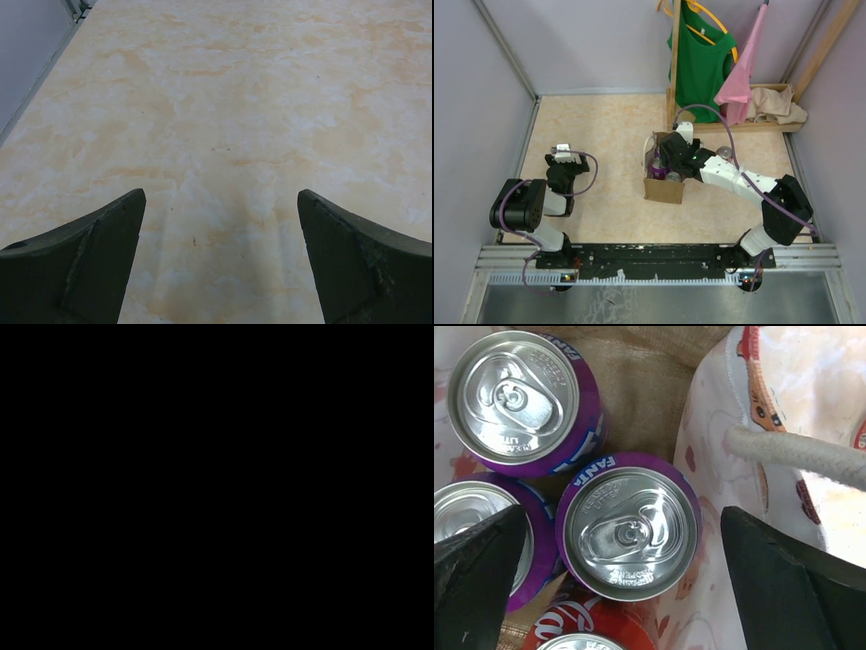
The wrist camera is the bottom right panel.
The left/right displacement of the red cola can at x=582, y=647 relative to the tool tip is 1.7 cm to the left.
